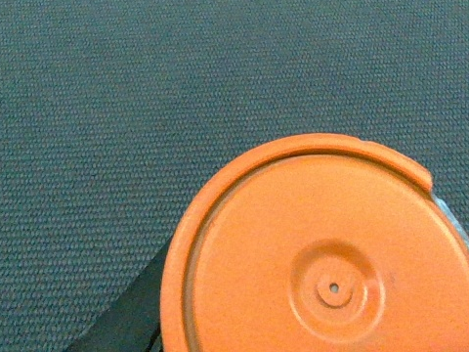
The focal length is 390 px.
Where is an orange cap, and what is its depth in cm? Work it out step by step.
Location: (318, 244)
Opposite edges: (172, 242), (464, 242)
Size in pixels = 464 - 172 = 292 px
Physical size ≈ 4.9 cm
Depth = focal length * physical size / size in pixels = 390 * 4.9 / 292 = 6.5 cm
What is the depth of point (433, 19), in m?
0.186
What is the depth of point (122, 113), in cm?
15.9
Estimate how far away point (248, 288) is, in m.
0.063
